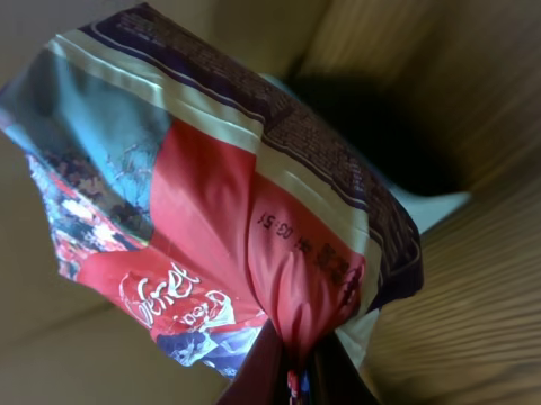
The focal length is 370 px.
[request] If I drew a straight line from the point at <289, 327> to the point at <459, 122>, how long would it be? Answer in millimeters.
[reply] It comes to 162 millimeters.
[request] Which is the more faraway one, the point at <459, 122> or the point at <344, 222>?
[reply] The point at <459, 122>, I'd say.
[request] What's the as-the-crow-flies distance from the point at <344, 222> to the point at <481, 305>? Answer in millimeters.
[reply] Just about 166 millimeters.
[request] Estimate depth: the point at <337, 75>. Answer in millimeters.
[reply] Maybe 254 millimeters.
[request] Camera distance of the point at <112, 195>? Answer in millimeters.
[reply] About 97 millimeters.
[request] How far does the point at <289, 327> lie from the point of view of this shot? Answer in millimeters.
[reply] Its depth is about 76 millimeters.
[request] Which is the far one, the point at <282, 325> or the point at <481, 305>?
[reply] The point at <481, 305>, it's more distant.
[request] Distance of the point at <112, 195> relative to the point at <337, 75>? Answer in millimeters.
[reply] Best guess: 200 millimeters.
